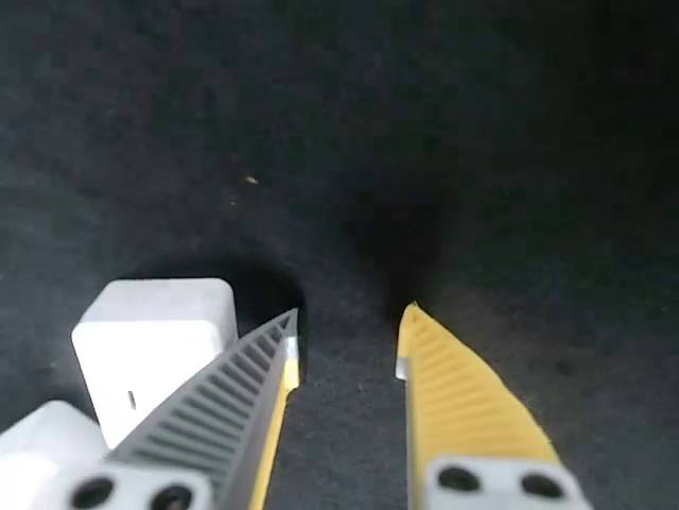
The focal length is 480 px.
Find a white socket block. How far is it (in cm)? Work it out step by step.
Pixel: (160, 335)
Edges: (87, 387), (209, 279)
Span in pixels = sqrt((209 - 87)**2 + (387 - 279)**2) = 163 px
Real span ~ 4.6 cm
Distance = focal length * real span / span in pixels = 480 * 4.6 / 163 = 13.5 cm
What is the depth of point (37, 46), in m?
0.12
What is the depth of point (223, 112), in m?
0.12
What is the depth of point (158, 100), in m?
0.12
